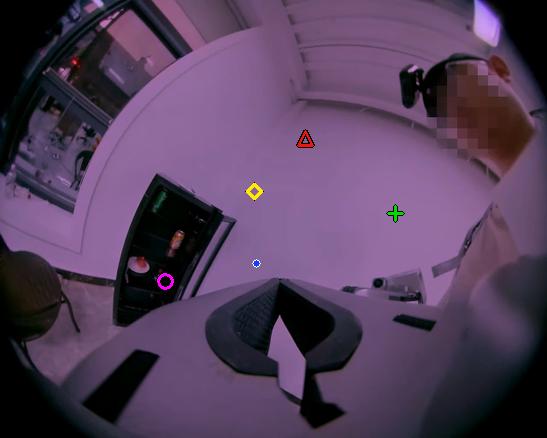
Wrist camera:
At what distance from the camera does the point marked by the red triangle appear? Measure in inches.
44.4 in
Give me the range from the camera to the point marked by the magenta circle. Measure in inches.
27.4 in
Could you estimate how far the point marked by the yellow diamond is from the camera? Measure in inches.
43.2 in
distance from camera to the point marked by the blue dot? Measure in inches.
35.3 in
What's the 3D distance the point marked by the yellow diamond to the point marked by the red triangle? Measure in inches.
28.5 in
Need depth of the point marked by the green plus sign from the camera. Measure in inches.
27.7 in
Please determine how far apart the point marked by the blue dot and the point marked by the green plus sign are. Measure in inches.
41.1 in
